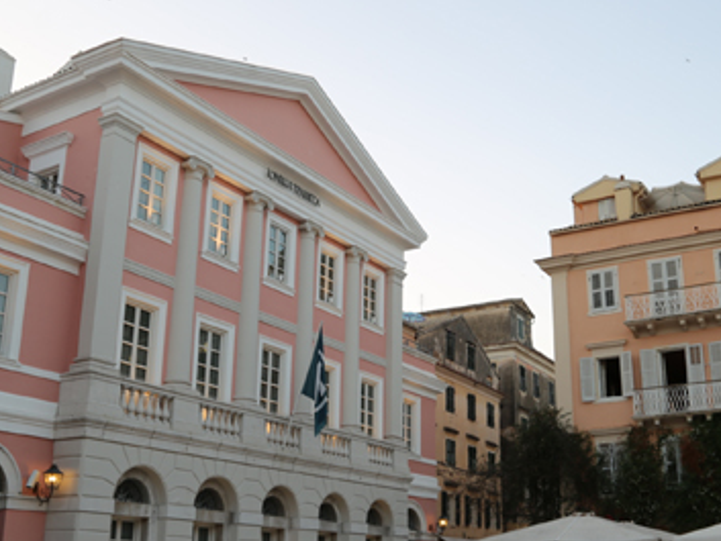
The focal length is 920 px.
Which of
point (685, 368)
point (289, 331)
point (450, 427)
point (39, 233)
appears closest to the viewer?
point (39, 233)

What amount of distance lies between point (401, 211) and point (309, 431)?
27.6 feet

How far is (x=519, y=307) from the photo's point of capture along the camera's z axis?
47.2m

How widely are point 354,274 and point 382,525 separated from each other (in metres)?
7.14

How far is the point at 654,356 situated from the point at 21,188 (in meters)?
19.7

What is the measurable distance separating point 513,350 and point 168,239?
27966 millimetres

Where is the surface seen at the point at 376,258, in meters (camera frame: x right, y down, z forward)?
(0.51, -0.35, 27.60)

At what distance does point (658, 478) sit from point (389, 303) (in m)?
9.69

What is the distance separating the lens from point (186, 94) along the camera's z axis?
21318 millimetres

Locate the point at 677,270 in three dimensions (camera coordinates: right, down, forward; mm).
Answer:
(10424, -16, 29716)

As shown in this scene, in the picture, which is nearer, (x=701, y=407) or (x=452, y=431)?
(x=701, y=407)

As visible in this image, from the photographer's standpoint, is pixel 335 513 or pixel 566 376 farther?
pixel 566 376

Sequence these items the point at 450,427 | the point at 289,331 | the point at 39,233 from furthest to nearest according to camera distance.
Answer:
the point at 450,427
the point at 289,331
the point at 39,233

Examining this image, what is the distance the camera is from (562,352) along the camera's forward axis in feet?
101

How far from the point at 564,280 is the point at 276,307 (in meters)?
12.3

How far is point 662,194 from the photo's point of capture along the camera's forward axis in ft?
116

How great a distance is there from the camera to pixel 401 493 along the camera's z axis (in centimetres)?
2617

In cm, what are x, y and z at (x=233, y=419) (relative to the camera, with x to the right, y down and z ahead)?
(-284, 338, 2108)

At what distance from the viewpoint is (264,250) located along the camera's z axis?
76.3ft

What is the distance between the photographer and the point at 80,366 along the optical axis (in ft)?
59.6

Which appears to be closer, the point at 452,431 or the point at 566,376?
the point at 566,376

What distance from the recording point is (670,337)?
1140 inches

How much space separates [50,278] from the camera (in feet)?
61.0
